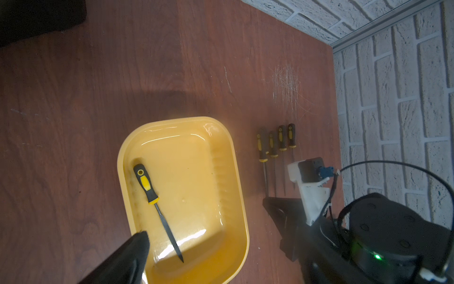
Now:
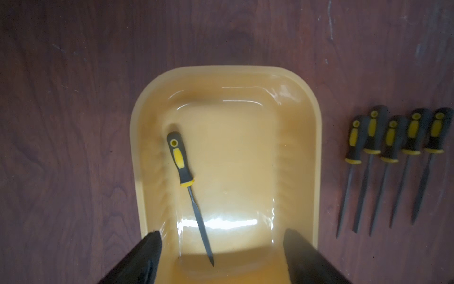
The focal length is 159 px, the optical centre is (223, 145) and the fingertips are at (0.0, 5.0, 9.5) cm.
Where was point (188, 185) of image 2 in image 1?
[155, 202]
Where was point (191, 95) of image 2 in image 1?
[149, 136]
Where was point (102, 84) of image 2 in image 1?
[67, 137]
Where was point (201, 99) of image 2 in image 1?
[155, 138]
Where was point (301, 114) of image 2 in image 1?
[222, 138]
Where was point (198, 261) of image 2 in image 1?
[170, 263]
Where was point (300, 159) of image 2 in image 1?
[227, 165]
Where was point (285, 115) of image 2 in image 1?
[214, 140]
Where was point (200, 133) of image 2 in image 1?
[158, 161]
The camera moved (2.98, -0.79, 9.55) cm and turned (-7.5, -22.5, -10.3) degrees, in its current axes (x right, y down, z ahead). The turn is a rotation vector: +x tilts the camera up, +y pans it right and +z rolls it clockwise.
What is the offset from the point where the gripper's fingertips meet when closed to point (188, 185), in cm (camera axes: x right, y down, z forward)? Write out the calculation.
In image 1: (155, 202)
Lens distortion: small
Corrected for the turn = (155, 202) rotated by (7.5, 22.5, 10.3) degrees = (216, 169)
Shift in x = 216 - 188 = 28 px
Pixels from centre = 216 - 223 = -7 px
Depth = (focal length · move right - pixels from centre · move ahead) / shift = (159 · 2.98 - (-7) · 9.55) / 28 = (473.82 - (-66.85)) / 28 = 540.67 / 28 = 19.3 cm
Right of the camera ≈ -4.3 cm
Down from the camera ≈ 4.6 cm
From the fingertips = (right, down, depth) - fingertips = (-4.3, 4.6, 19.3) - (0.0, 5.0, 9.5) = (-4.3, -0.4, 9.8) cm
Is that point where the fingertips would close? no
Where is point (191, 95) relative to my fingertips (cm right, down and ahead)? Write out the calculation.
In image 1: (149, 136)
Lens distortion: small
Corrected for the turn = (149, 136) rotated by (7.5, 22.5, 10.3) degrees = (220, 110)
Shift in x = 220 - 191 = 29 px
Pixels from centre = 220 - 223 = -3 px
Depth = (focal length · move right - pixels from centre · move ahead) / shift = (159 · 2.98 - (-3) · 9.55) / 29 = (473.82 - (-28.65)) / 29 = 502.47 / 29 = 17.3 cm
Right of the camera ≈ -3.5 cm
Down from the camera ≈ -5.1 cm
From the fingertips = (right, down, depth) - fingertips = (-3.5, -5.1, 17.3) - (0.0, 5.0, 9.5) = (-3.5, -10.1, 7.8) cm
Is that point where the fingertips would close? no
